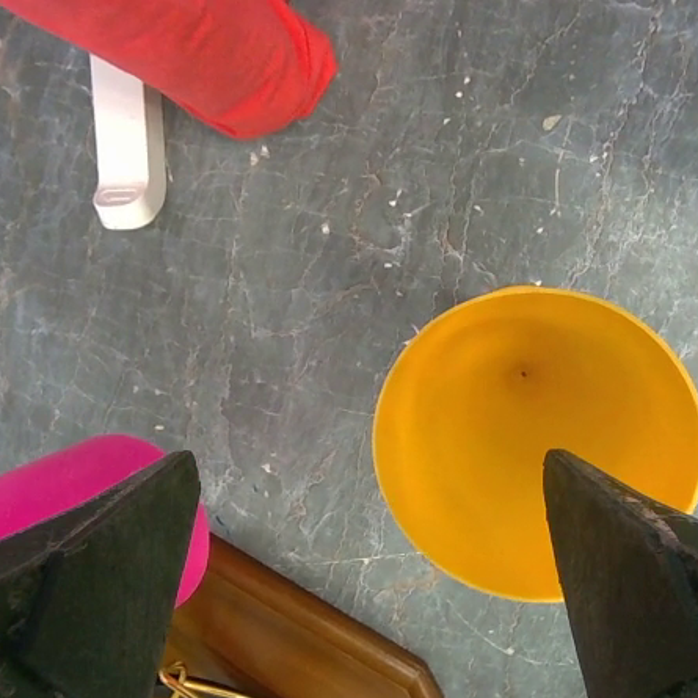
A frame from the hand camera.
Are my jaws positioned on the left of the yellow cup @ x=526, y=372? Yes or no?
Yes

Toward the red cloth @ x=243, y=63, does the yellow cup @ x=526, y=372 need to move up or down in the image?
Up

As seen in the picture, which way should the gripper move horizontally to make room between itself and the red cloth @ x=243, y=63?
Right

